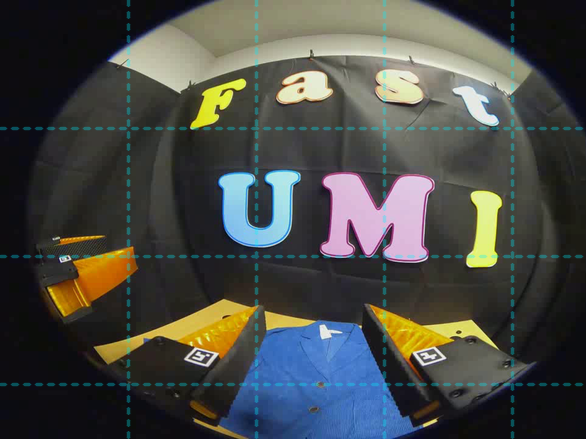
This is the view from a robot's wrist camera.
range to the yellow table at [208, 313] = 66 cm
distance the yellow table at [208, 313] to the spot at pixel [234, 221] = 44 cm
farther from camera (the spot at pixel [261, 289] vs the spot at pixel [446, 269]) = the spot at pixel [261, 289]
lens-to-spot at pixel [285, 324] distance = 64 cm
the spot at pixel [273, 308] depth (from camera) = 73 cm
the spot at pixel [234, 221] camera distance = 74 cm
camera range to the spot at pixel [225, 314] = 67 cm
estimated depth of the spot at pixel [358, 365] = 35 cm
